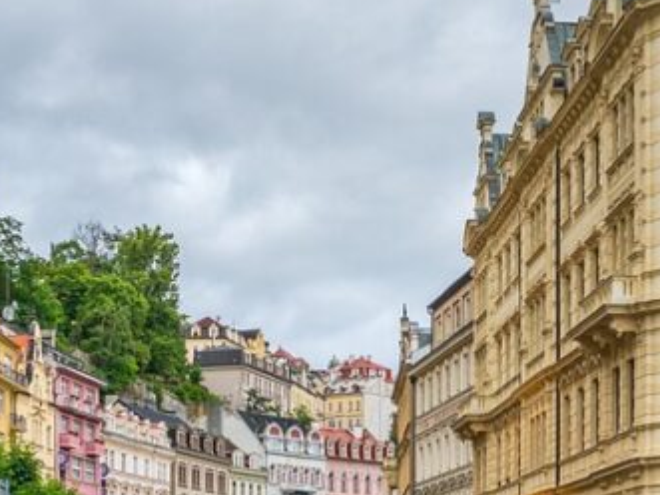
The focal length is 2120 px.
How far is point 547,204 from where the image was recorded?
69.9 metres

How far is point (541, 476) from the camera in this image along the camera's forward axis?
6938 centimetres

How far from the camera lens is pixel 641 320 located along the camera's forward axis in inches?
2052

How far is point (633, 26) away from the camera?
2068 inches

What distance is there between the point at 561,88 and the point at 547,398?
10021 millimetres

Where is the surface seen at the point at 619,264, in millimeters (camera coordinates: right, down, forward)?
(7593, 445, 55438)

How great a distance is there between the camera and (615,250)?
56282 millimetres

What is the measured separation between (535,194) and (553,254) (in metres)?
6.46

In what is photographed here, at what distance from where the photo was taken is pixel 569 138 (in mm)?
64760

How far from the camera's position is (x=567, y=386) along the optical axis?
6354 cm

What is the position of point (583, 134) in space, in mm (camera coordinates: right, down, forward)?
(7406, -3294, 61758)

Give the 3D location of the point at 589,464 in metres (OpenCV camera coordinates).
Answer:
(7.28, 6.08, 59.31)

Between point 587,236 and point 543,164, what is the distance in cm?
1067

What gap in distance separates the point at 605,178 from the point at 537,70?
55.5ft

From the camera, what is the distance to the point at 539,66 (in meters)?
73.6

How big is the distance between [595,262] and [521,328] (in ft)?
53.9

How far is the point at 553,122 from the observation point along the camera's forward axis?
217 ft

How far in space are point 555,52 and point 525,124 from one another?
14.2 ft
